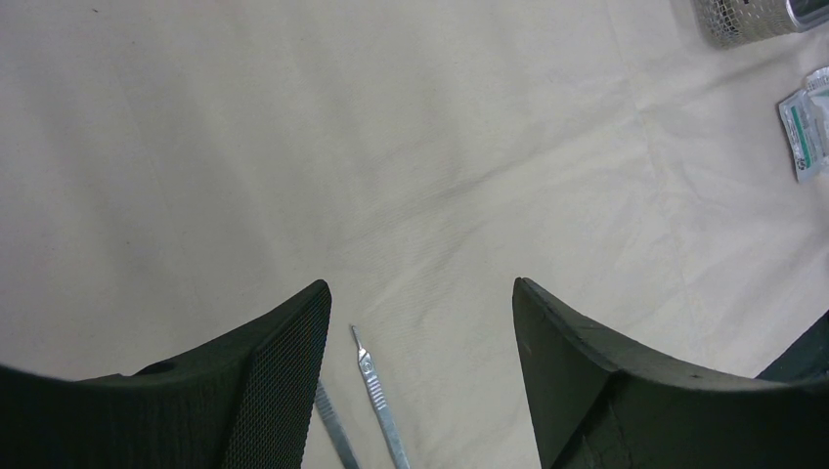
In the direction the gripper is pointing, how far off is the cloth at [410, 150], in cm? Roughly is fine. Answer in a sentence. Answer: Along where the gripper points, the separation between its tips and the cloth at [410, 150] is 14 centimetres.
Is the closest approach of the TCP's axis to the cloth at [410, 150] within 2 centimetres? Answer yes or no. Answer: No.
